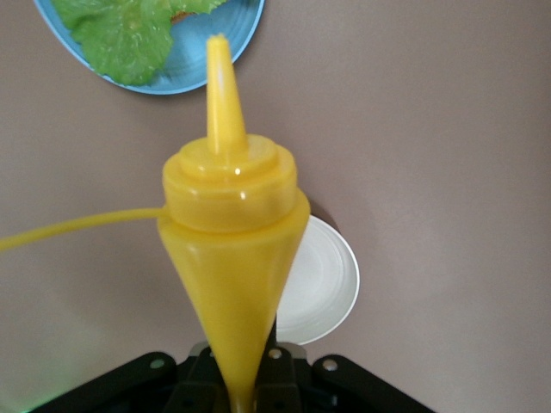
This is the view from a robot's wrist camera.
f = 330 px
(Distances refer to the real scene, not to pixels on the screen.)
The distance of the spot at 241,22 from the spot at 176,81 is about 7.8 centimeters.
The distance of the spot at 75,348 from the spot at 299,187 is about 39.1 centimeters.
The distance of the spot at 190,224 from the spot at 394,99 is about 29.3 centimeters.
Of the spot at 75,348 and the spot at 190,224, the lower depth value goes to the spot at 190,224.
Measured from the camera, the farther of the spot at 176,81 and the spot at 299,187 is the spot at 299,187.
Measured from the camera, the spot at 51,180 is 35.8 centimeters away.
